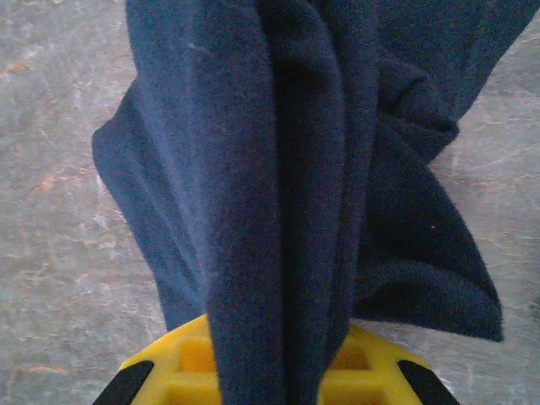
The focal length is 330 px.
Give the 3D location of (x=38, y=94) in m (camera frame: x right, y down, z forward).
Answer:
(-0.192, -0.086, 0.266)

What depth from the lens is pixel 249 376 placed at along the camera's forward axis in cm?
4.7

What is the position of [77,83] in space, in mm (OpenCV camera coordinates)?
(-149, -88, 248)

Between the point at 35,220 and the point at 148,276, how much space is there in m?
0.129

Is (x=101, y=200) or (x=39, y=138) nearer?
(x=101, y=200)

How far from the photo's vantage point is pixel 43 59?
259 mm

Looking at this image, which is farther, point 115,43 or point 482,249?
point 115,43

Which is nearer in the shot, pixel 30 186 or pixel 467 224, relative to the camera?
pixel 467 224

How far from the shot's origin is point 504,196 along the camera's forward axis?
0.150 meters

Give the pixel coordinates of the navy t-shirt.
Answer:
(278, 169)

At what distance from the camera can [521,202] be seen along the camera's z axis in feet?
0.486

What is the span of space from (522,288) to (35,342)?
0.382m

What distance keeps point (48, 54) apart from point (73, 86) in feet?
0.123

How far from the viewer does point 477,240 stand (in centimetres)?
15.7

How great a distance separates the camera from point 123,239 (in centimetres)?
24.6

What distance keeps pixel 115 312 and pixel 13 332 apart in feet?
0.475

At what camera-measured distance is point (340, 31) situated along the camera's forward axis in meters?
0.060

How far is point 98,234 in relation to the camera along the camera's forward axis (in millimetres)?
256
